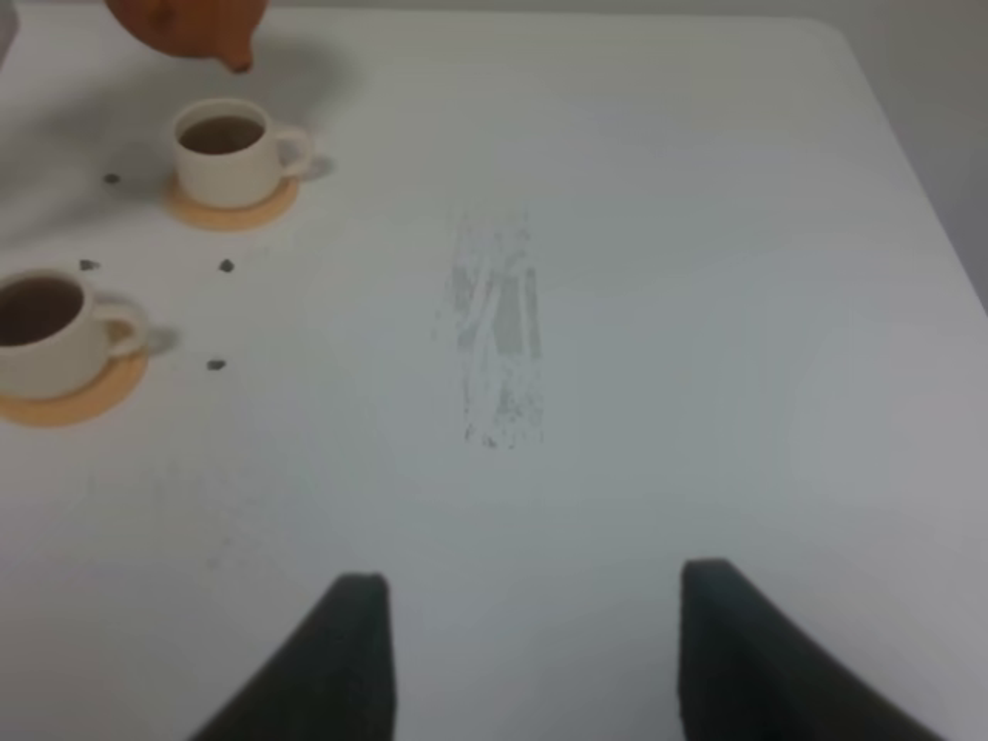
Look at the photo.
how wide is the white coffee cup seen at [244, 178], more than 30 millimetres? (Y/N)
Y

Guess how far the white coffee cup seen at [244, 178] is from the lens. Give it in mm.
about 511 millimetres

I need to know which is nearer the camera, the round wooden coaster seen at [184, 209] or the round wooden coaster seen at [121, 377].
the round wooden coaster seen at [121, 377]

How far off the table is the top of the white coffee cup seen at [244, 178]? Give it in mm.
about 39 millimetres

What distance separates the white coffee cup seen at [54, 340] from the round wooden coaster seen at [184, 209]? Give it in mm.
about 143 millimetres

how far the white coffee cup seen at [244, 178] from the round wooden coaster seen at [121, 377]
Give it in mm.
about 131 millimetres

